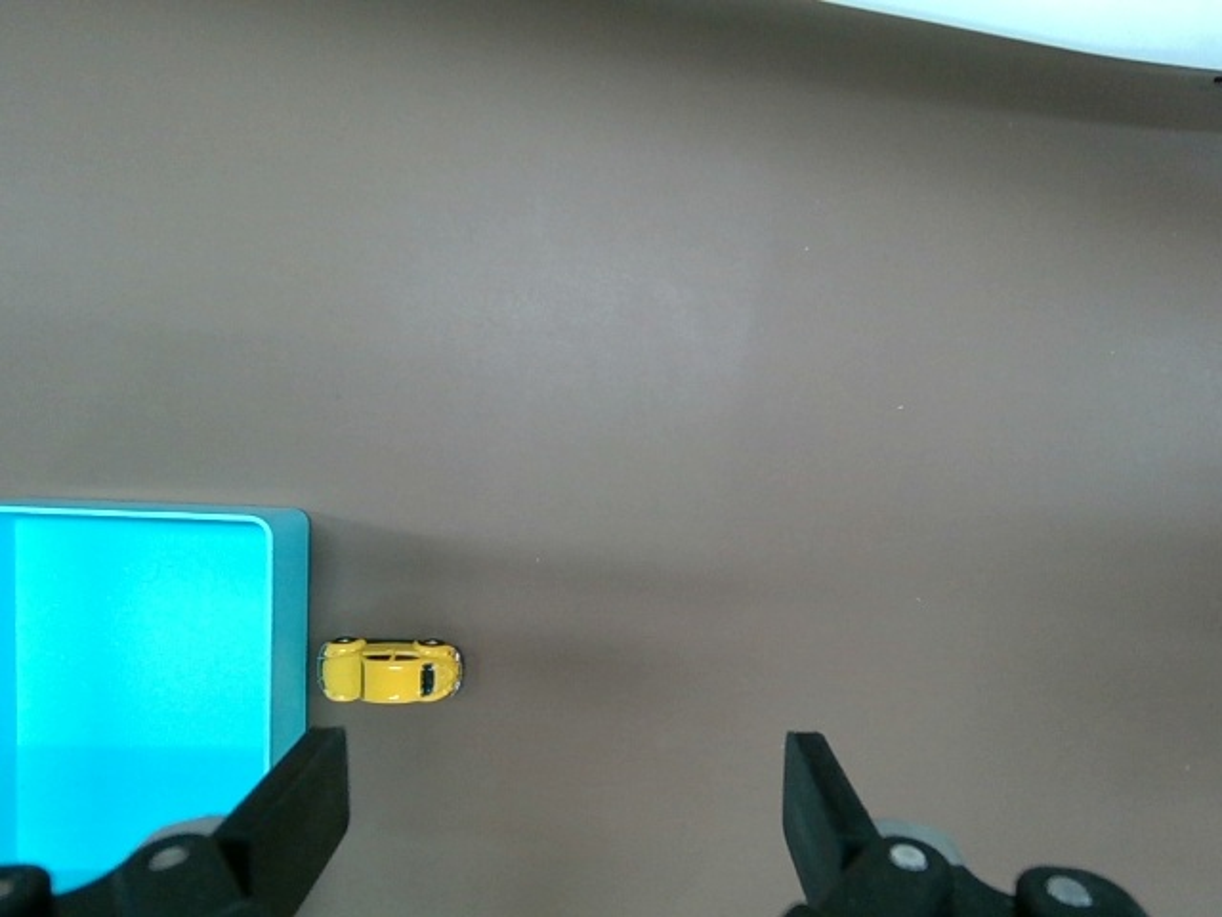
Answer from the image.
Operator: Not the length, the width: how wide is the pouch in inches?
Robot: I can't find the pouch in this picture.
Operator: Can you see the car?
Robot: Yes
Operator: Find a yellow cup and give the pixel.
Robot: There isn't a yellow cup in this view.
